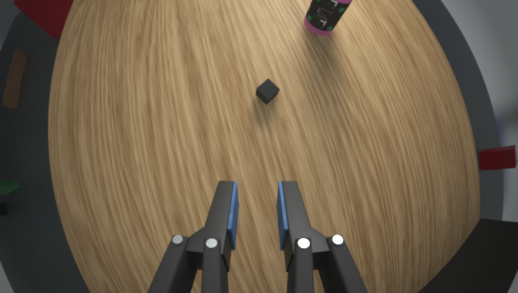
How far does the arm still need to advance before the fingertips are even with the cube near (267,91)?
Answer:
19.5 centimeters
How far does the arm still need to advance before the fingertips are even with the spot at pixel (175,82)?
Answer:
22.1 centimeters
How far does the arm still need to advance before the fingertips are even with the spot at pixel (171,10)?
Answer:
32.8 centimeters
